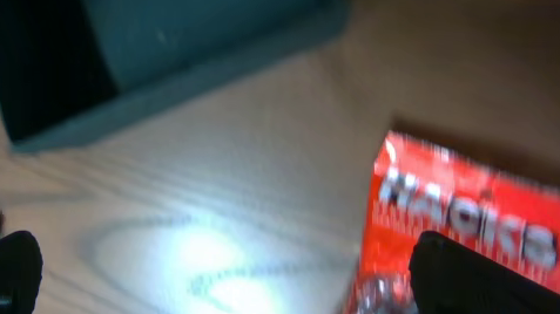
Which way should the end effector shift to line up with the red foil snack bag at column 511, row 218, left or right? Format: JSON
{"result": "right"}
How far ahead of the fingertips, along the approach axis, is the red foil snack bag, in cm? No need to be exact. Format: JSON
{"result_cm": 9}
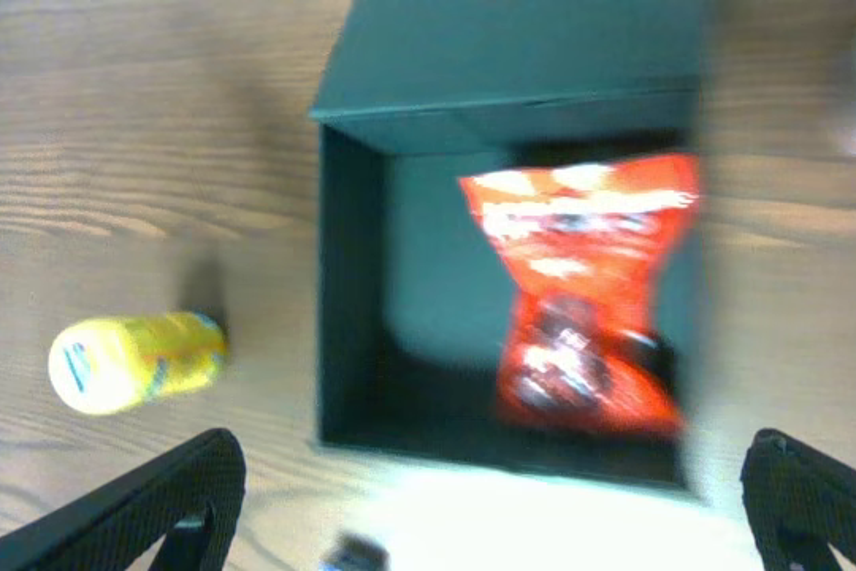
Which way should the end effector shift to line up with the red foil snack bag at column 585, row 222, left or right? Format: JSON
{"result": "right"}
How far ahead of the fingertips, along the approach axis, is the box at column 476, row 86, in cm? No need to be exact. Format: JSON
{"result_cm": 20}
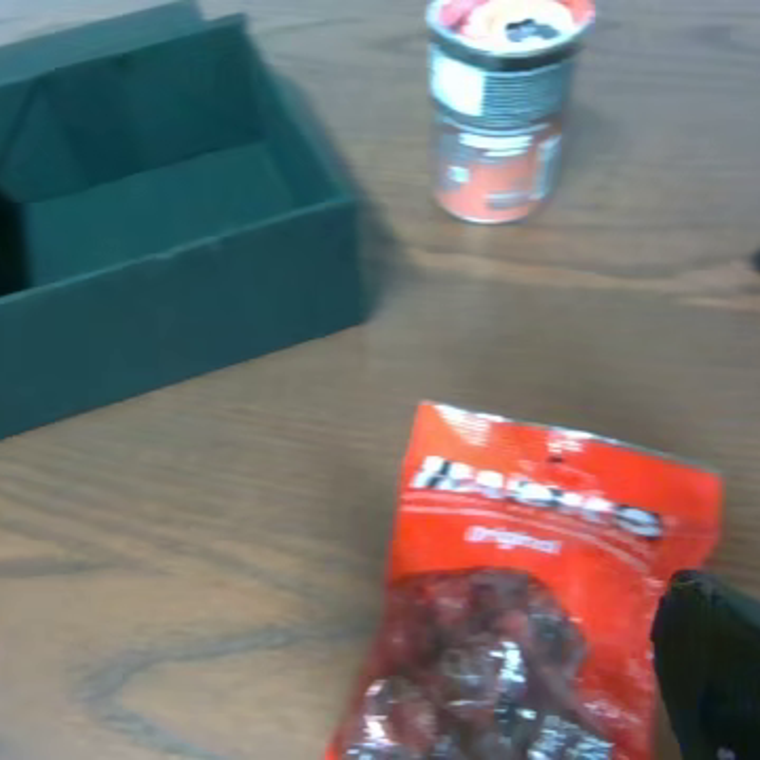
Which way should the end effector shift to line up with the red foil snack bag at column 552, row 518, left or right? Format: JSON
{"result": "right"}
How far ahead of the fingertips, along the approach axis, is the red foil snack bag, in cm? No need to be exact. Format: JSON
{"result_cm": 12}
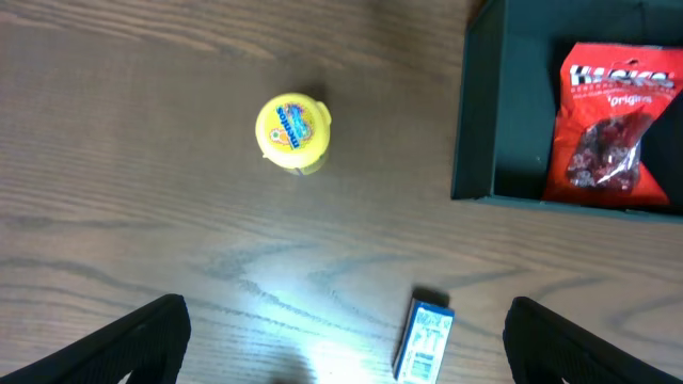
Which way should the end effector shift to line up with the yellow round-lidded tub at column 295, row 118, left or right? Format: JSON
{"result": "left"}
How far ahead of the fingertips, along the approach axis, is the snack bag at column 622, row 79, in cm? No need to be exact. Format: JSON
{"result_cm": 26}
